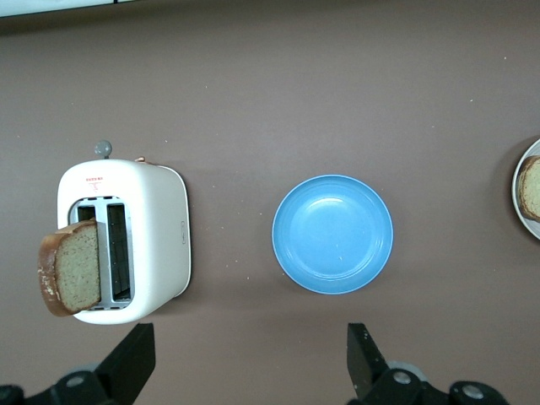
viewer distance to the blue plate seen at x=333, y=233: 56 cm
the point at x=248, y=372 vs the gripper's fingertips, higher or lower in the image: Lower
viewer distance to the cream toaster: 45 cm
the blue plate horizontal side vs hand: Right
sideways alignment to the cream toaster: Left 15 cm
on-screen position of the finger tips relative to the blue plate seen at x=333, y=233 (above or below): Below
